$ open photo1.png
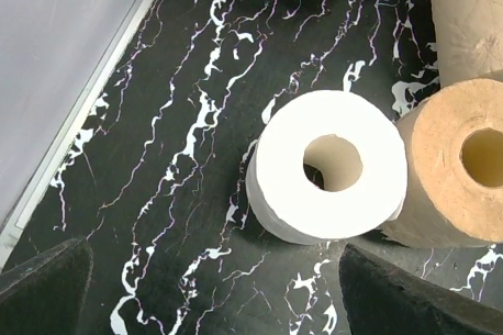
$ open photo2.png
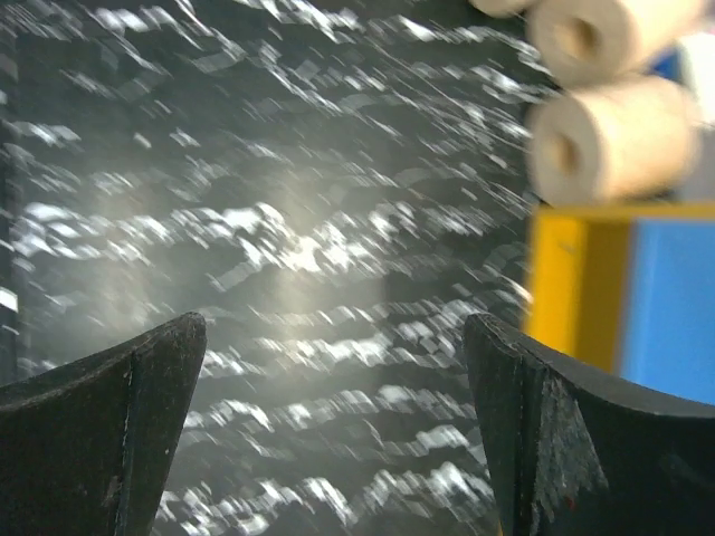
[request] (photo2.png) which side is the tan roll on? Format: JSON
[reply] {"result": "right"}
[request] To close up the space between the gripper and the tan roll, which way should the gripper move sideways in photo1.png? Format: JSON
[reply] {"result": "right"}
